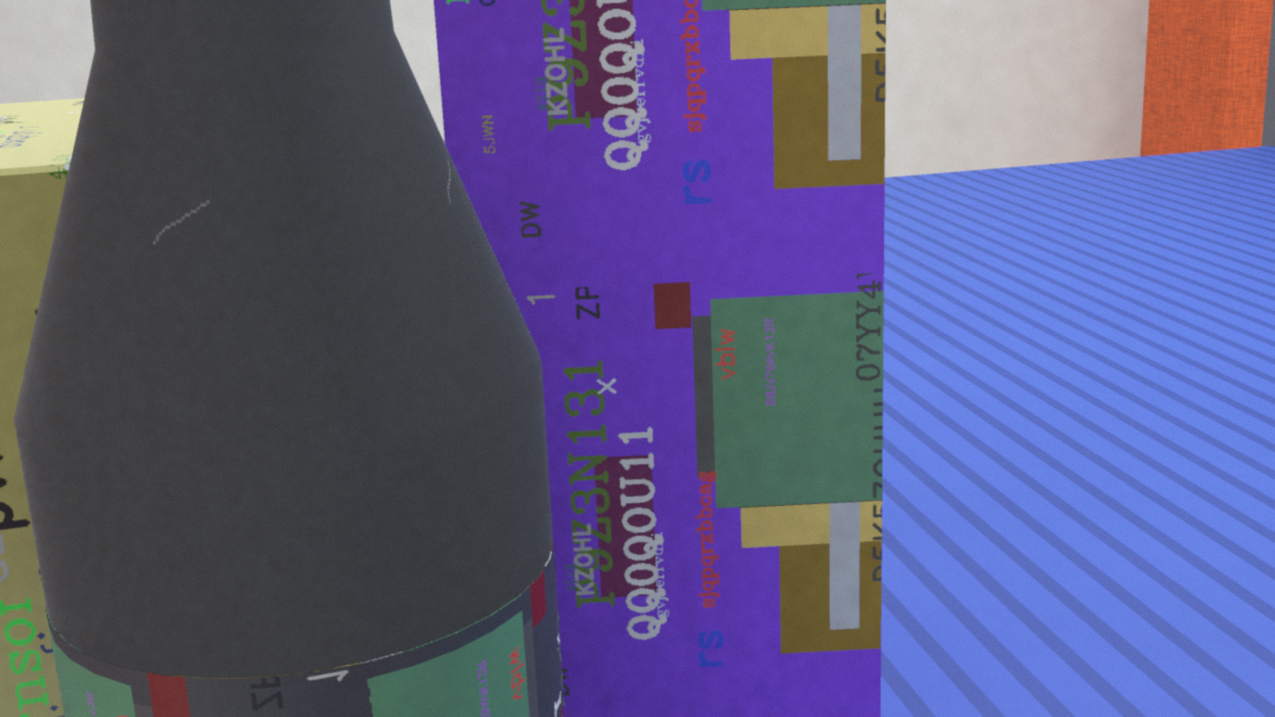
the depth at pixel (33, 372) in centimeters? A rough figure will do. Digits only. 15
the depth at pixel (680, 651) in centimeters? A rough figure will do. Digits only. 23
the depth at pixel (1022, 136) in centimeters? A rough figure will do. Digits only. 280
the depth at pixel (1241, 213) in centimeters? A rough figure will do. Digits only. 90
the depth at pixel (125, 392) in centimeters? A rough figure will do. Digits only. 14
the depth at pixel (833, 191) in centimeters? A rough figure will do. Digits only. 21
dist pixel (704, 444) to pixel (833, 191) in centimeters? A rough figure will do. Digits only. 4
